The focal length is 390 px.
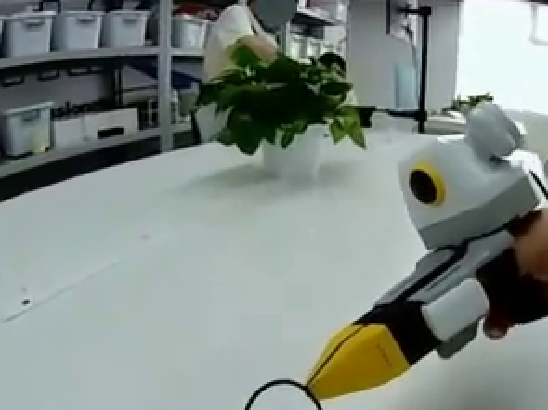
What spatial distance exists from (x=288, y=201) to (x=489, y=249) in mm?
554

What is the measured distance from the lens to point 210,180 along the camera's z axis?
888mm

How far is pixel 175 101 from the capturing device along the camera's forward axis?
9.213ft

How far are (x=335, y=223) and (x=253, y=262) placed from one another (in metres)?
0.18

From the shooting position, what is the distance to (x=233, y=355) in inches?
12.33

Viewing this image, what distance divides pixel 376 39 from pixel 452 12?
123.8cm

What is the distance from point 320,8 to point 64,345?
15.163 ft

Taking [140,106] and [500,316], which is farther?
[140,106]

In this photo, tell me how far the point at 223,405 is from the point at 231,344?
74mm

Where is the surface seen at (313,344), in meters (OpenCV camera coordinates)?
(0.032, 0.120, 0.324)

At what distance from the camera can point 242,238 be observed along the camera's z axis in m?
0.56

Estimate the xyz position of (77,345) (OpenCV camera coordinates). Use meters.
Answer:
(-0.192, 0.124, 0.324)

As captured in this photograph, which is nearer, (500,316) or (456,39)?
(500,316)

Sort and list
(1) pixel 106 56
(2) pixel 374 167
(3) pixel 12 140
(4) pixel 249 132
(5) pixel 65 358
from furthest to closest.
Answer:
(1) pixel 106 56 > (3) pixel 12 140 > (2) pixel 374 167 > (4) pixel 249 132 > (5) pixel 65 358

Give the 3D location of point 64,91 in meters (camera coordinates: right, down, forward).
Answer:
(-1.482, -0.825, 2.409)

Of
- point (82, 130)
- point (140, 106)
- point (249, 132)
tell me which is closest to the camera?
point (249, 132)

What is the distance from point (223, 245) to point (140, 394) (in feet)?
0.93

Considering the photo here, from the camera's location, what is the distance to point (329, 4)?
4178 mm

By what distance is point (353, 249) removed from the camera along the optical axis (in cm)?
51.6

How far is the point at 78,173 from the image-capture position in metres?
2.54

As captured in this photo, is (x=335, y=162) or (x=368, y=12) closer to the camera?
(x=335, y=162)

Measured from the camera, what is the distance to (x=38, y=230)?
627 mm

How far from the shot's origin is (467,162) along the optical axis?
20.1 cm
